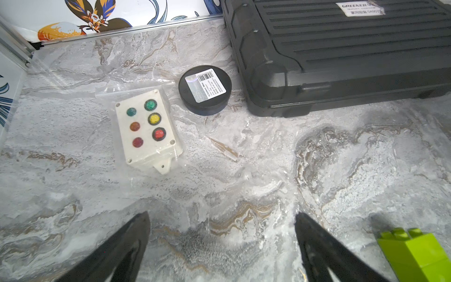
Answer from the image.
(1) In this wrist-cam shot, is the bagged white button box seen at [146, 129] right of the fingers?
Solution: no
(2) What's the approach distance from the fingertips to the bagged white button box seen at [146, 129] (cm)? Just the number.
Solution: 10.9
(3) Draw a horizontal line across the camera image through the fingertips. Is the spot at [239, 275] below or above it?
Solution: below
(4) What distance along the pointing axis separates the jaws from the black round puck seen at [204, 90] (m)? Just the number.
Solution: 0.180
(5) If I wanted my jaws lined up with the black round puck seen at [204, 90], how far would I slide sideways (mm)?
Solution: 26 to the left
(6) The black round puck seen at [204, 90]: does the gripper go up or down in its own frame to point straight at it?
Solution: up
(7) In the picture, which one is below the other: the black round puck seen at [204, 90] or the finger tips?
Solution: the finger tips
